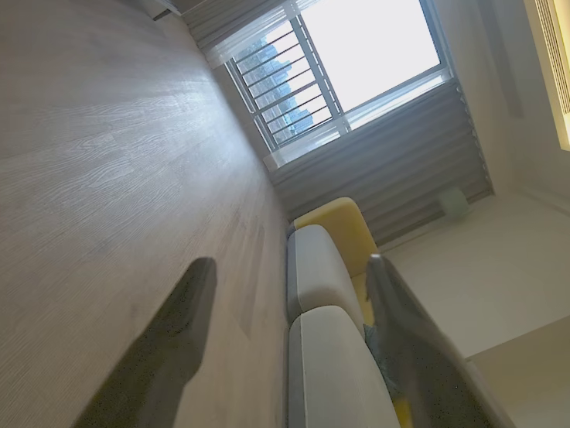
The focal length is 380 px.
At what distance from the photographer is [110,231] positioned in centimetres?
97.3

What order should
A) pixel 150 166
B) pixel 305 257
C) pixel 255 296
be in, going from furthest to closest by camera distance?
pixel 305 257 → pixel 255 296 → pixel 150 166

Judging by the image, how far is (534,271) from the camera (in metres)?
2.70

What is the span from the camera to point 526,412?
2.12m

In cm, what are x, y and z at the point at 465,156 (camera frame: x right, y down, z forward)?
(182.3, -57.8, 377.3)

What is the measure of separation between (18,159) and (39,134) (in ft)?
0.39

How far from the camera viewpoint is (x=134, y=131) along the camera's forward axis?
137.4 centimetres

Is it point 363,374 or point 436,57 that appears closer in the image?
point 363,374

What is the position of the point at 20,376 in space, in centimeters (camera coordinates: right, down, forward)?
(-40.8, 25.0, 58.3)

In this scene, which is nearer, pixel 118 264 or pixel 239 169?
pixel 118 264

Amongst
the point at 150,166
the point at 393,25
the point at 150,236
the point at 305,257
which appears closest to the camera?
the point at 150,236

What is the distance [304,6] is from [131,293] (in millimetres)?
3108

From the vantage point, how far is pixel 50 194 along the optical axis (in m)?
0.84

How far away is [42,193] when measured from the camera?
0.81 metres

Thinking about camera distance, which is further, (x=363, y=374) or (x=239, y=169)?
(x=239, y=169)

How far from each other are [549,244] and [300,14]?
9.305ft

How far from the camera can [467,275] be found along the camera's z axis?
298.6 centimetres

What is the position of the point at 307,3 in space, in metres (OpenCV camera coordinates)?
(0.189, -1.798, 3.266)

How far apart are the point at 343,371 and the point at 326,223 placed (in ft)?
5.65

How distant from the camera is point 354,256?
10.108ft

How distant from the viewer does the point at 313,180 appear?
12.429 ft

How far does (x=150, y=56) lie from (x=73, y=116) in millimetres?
1034

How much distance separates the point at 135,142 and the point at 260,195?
1.62 meters
